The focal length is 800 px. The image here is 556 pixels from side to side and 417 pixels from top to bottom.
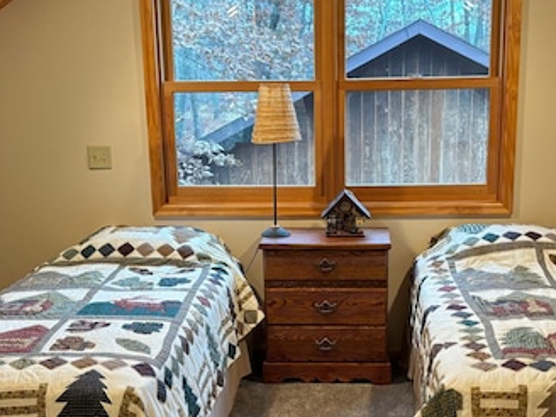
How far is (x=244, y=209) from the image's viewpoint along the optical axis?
358 centimetres

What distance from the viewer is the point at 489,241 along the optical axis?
125 inches

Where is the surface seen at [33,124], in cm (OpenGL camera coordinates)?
(-106, 36, -358)

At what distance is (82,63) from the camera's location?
3.53 meters

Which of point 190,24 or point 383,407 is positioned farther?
point 190,24

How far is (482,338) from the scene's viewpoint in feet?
7.61

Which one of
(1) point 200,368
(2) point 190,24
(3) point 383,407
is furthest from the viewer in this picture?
(2) point 190,24

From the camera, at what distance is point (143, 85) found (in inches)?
139

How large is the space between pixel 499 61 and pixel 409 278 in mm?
1003

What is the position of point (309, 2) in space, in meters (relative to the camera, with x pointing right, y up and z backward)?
(0.14, 0.87, -3.50)

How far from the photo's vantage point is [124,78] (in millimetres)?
3526

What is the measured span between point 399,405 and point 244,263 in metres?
0.98

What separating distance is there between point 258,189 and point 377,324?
0.85 metres

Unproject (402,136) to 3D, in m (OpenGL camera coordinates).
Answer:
(0.55, 0.31, -3.55)

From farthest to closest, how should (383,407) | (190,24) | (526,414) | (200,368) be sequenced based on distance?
(190,24), (383,407), (200,368), (526,414)

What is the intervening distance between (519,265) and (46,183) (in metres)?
2.06

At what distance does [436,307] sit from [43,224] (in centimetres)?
189

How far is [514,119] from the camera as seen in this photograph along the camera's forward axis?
133 inches

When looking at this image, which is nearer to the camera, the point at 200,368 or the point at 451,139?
the point at 200,368

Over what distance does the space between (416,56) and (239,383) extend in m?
1.59

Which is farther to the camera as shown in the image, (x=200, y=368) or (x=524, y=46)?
(x=524, y=46)

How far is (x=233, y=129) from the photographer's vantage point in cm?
363

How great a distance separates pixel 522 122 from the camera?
3.39m
